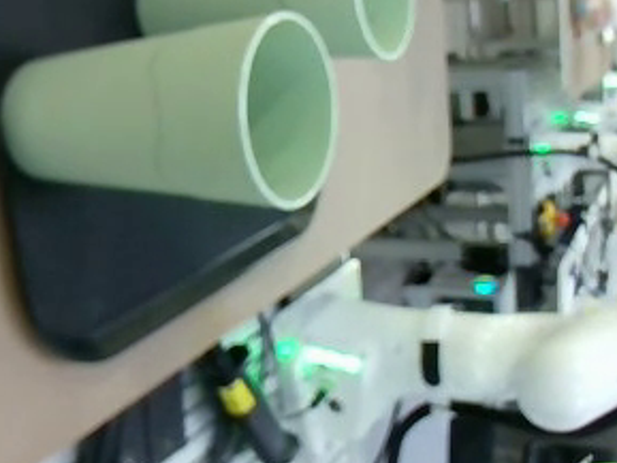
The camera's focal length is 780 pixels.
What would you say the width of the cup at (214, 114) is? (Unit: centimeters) ~7.1 centimeters
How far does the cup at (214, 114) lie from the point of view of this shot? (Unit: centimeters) ~30.8 centimeters
